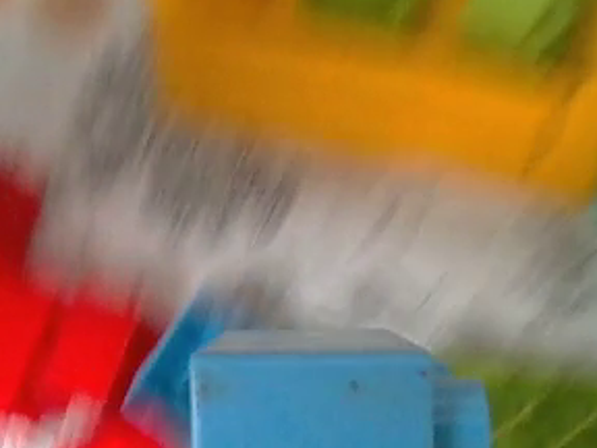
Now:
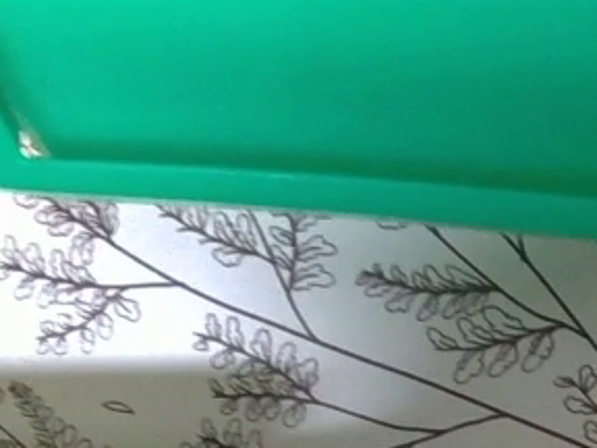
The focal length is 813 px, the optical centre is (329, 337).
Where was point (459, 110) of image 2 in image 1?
out of view
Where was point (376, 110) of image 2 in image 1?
out of view
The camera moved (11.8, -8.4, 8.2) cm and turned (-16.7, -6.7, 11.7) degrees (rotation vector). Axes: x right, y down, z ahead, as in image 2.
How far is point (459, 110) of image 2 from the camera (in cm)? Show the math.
In image 1: out of view, so can't triangulate
Depth by eye ≈ 6.3 cm
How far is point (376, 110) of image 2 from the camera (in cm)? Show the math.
In image 1: out of view, so can't triangulate
Depth by eye ≈ 6.5 cm
